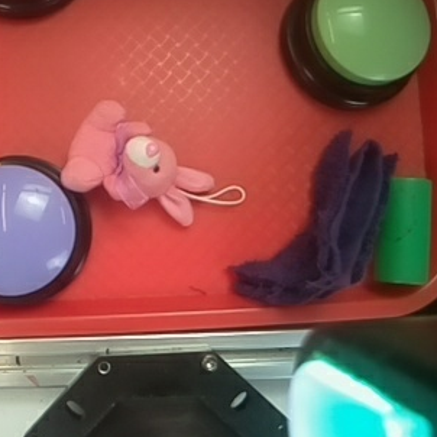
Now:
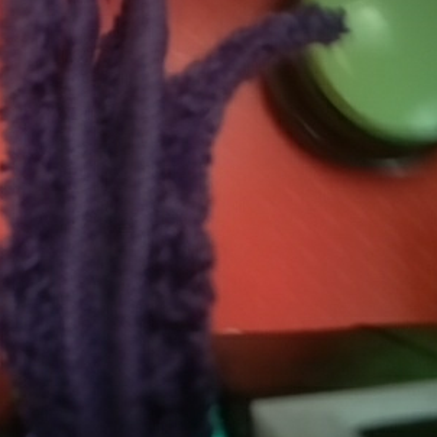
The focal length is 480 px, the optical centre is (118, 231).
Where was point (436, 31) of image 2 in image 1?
[391, 27]
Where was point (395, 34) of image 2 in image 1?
[367, 23]
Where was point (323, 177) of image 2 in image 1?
[309, 108]
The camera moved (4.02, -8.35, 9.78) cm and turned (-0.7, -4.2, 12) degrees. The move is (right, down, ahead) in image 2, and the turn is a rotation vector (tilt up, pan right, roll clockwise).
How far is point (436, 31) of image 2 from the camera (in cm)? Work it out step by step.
Same point in image 1: (391, 27)
Lens distortion: too large to triangulate
Depth by eye ~ 15.0 cm
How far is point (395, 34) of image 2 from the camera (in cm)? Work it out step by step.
Same point in image 1: (367, 23)
Lens distortion: too large to triangulate
Depth by eye ~ 15.0 cm
